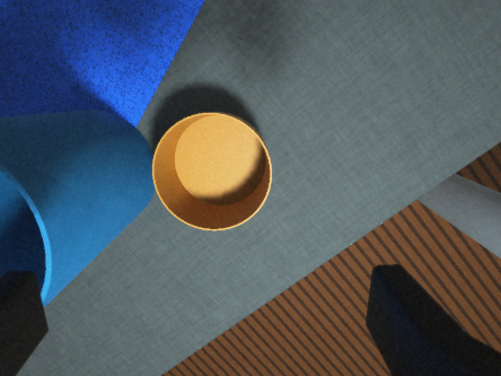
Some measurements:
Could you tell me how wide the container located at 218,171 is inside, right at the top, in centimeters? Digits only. 8.5
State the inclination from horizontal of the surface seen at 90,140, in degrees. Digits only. 90
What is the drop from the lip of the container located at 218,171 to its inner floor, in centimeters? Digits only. 4.9
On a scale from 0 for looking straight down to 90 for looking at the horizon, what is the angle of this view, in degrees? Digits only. 15
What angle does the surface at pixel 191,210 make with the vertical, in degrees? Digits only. 3
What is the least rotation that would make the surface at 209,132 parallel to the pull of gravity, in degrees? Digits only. 90
